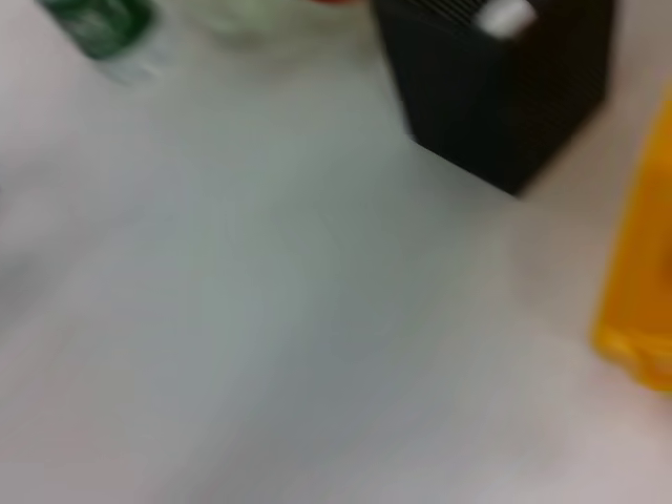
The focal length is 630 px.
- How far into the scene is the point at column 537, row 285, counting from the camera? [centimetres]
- It's about 28.9 centimetres away.
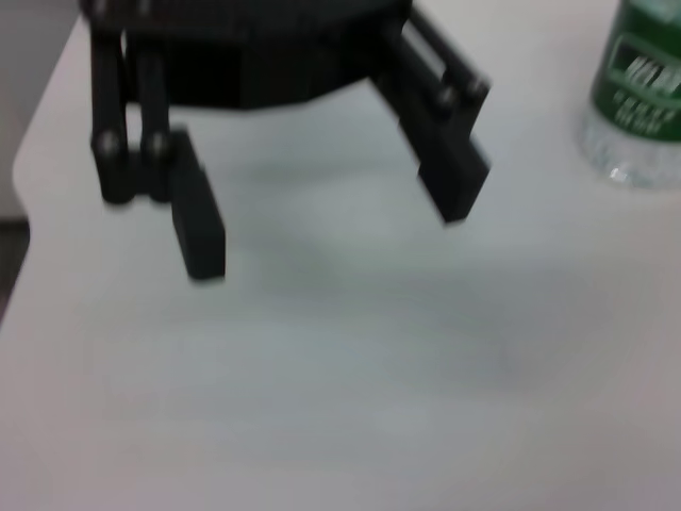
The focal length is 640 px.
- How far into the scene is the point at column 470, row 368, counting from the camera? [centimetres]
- It's about 24.6 centimetres away.
